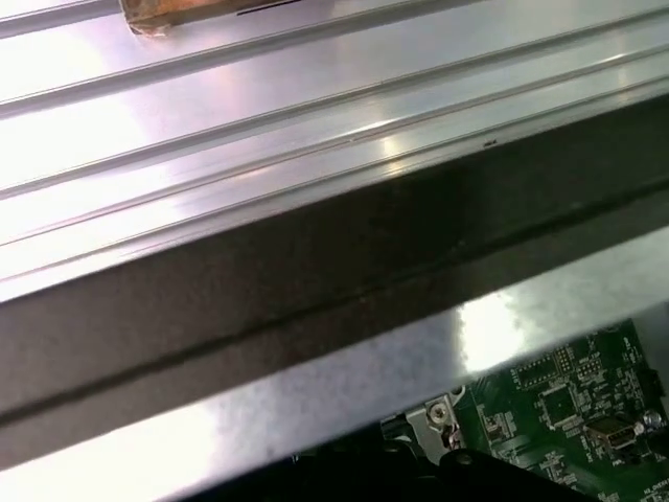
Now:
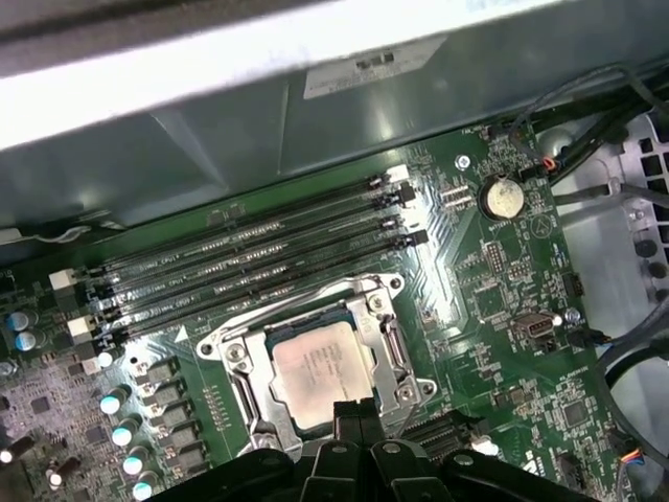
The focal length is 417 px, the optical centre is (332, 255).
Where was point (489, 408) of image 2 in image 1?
out of view
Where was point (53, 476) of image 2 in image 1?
out of view
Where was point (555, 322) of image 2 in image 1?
[637, 431]
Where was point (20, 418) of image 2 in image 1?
out of view
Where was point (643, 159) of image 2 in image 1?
out of view
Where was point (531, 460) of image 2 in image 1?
out of view
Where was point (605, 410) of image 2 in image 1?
out of view
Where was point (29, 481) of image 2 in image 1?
out of view
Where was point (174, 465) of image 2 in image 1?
out of view
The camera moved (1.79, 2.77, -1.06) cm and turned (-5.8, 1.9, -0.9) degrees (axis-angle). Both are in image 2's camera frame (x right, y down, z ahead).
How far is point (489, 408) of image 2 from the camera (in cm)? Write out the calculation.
Match in image 1: out of view, so can't triangulate
Depth by eye ≈ 21.3 cm
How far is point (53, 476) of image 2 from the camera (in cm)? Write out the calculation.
Match in image 1: out of view, so can't triangulate
Depth by eye ≈ 17.1 cm
